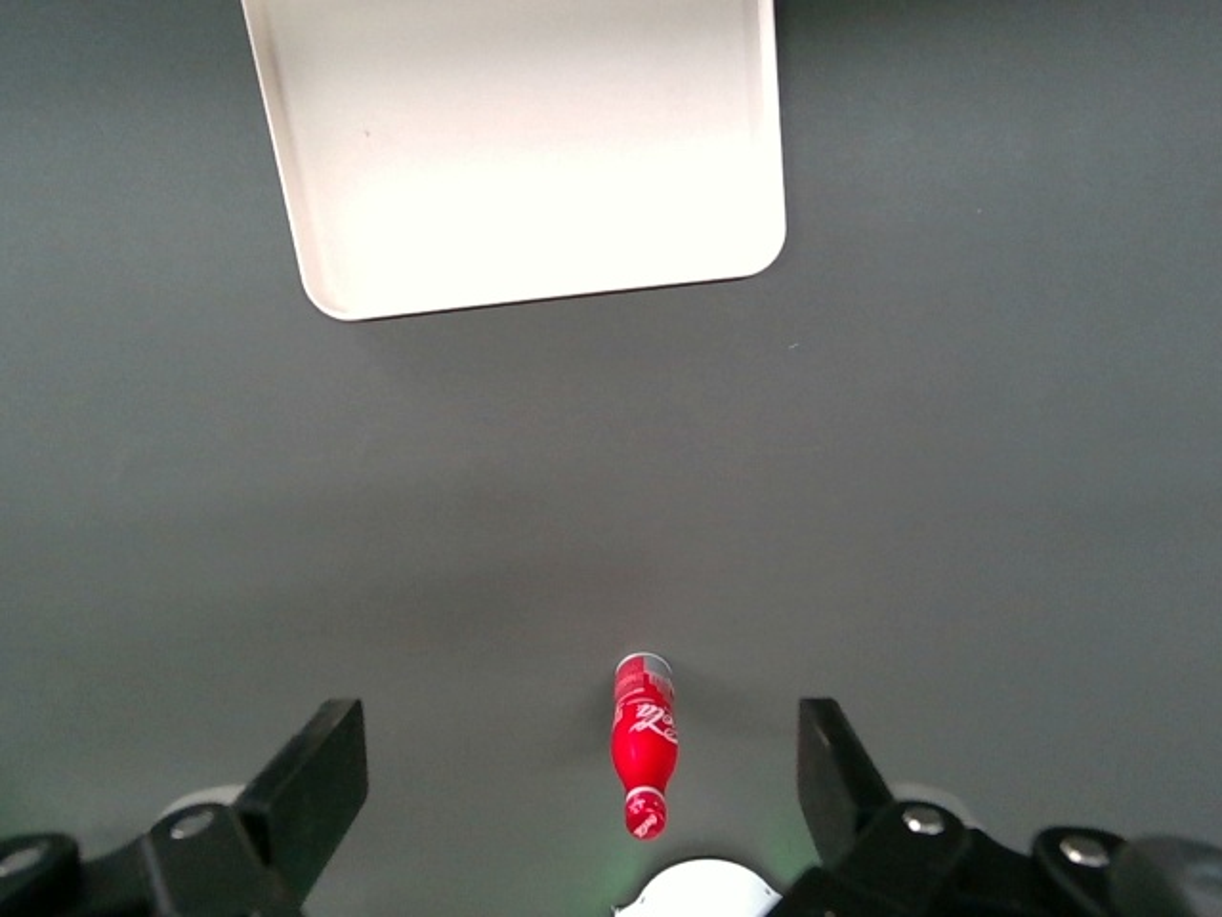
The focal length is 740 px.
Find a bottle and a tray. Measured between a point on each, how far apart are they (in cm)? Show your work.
Bottle: at (646, 744), depth ≈ 55.3 cm
Tray: at (516, 144), depth ≈ 55.7 cm
Offset across the image ≈ 46.5 cm
Depth offset = 55.7 − 55.3 = 0.4 cm
Distance = √(offset across the image² + depth offset²) = √(46.5² + 0.4²) = 46.5 cm
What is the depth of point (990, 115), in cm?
55.1
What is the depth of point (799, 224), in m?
0.572
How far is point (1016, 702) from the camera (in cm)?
68.2
